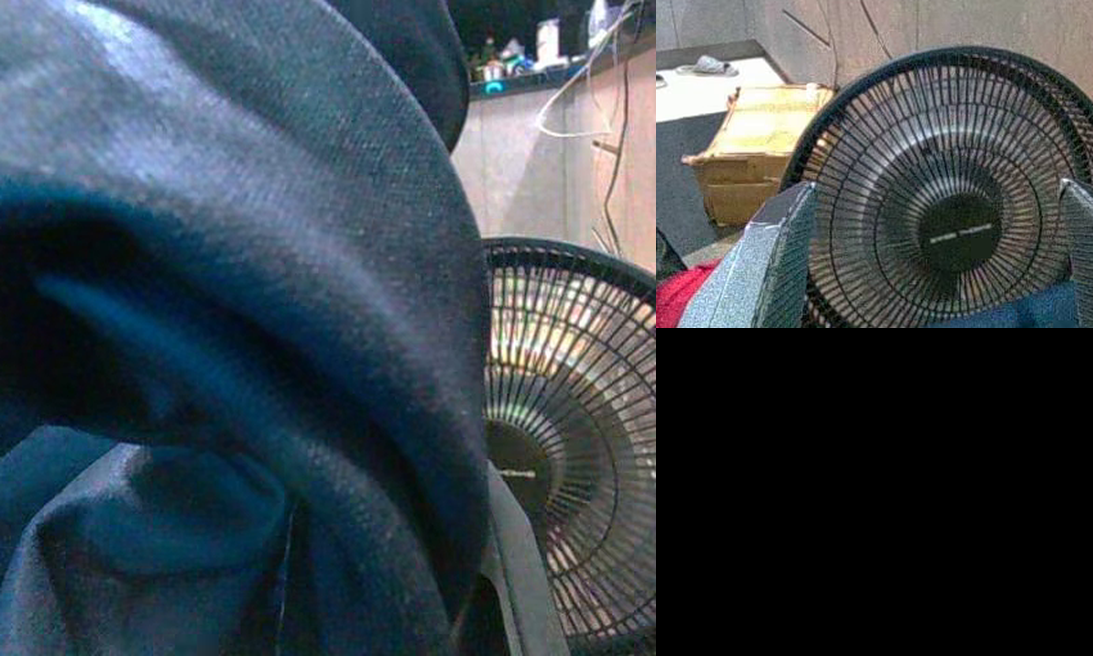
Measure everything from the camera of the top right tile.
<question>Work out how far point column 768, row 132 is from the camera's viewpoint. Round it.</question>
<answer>123 cm</answer>
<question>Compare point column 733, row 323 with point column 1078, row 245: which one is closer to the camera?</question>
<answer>Point column 733, row 323</answer>
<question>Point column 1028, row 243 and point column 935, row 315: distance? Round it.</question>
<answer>12 cm</answer>
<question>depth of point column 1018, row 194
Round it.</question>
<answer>51 cm</answer>
